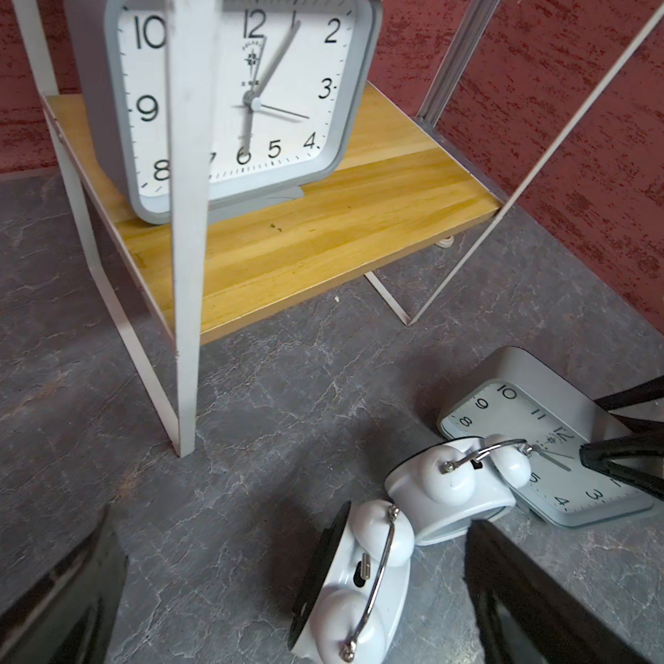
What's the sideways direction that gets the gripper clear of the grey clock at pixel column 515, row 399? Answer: Left
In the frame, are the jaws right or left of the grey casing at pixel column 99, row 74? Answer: Right
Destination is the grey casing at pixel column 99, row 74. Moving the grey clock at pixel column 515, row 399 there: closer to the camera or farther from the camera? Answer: Closer
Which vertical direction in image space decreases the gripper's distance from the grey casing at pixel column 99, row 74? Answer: Up
